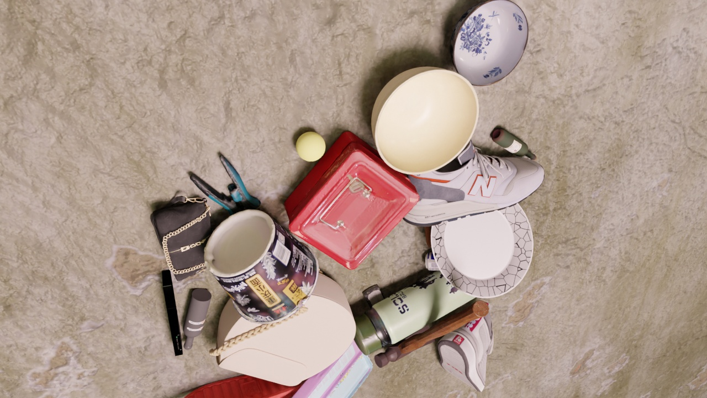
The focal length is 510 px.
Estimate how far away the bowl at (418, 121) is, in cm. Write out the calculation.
Opposite edges: (371, 121), (477, 121)
Actual size parallel to the image plane ≈ 14.6 cm
Size in pixels = 477 − 371 = 106 px
Distance = focal length × actual size / size in pixels = 510 × 14.6 / 106 = 70.2 cm
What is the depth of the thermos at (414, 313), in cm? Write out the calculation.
Opposite edges: (354, 340), (455, 287)
Actual size parallel to the image plane ≈ 20.3 cm
Size in pixels = √((455 − 354)² + (340 − 287)²) = 114 px
Distance = focal length × actual size / size in pixels = 510 × 20.3 / 114 = 90.8 cm
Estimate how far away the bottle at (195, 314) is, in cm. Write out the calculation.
Opposite edges: (202, 288), (189, 349)
Actual size parallel to the image plane ≈ 9.8 cm
Size in pixels = √((202 − 189)² + (349 − 288)²) = 62 px
Distance = focal length × actual size / size in pixels = 510 × 9.8 / 62 = 80.6 cm
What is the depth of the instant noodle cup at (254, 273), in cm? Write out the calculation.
Opposite edges: (226, 218), (296, 310)
Actual size parallel to the image plane ≈ 16.0 cm
Size in pixels = √((296 − 226)² + (310 − 218)²) = 116 px
Distance = focal length × actual size / size in pixels = 510 × 16.0 / 116 = 70.3 cm
